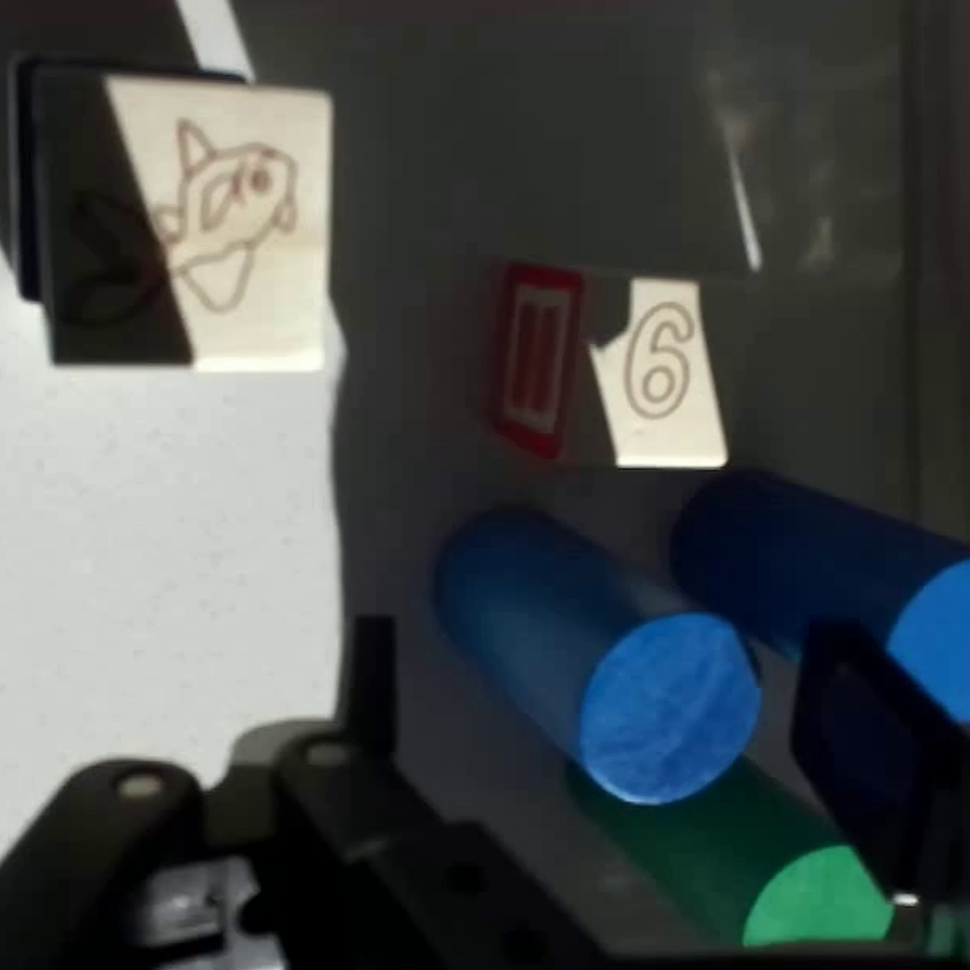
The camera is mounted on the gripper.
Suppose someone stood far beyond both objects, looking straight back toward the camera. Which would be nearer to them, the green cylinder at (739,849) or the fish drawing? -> the green cylinder
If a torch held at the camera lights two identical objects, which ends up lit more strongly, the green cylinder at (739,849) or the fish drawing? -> the fish drawing
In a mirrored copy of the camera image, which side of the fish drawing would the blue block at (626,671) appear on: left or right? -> left
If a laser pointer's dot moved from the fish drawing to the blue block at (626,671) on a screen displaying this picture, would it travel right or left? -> right
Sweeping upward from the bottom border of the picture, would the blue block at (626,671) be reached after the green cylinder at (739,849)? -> yes
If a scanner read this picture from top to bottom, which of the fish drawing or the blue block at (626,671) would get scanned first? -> the fish drawing
